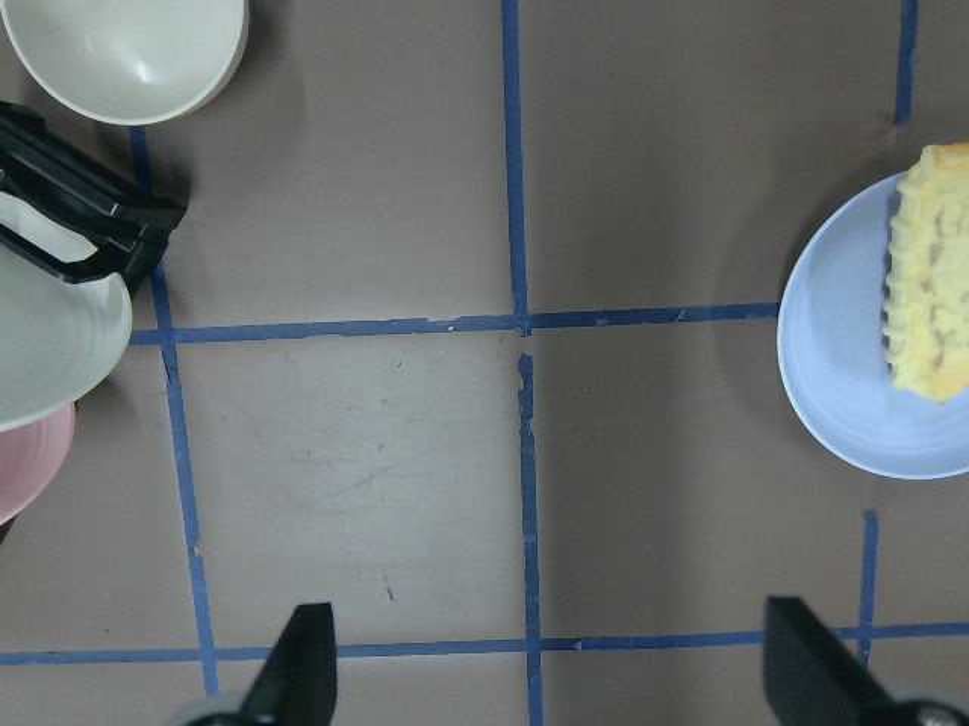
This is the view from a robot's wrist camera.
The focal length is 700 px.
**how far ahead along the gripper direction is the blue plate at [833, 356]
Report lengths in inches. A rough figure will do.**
~12in

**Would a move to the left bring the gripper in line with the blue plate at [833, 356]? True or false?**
false

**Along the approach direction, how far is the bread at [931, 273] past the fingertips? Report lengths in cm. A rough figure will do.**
~28cm

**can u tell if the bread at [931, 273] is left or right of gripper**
right

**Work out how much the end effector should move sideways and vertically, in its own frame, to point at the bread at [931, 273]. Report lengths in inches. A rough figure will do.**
right 10in and up 3in

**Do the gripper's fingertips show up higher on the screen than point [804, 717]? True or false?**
true

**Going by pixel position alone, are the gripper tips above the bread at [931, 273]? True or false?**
false

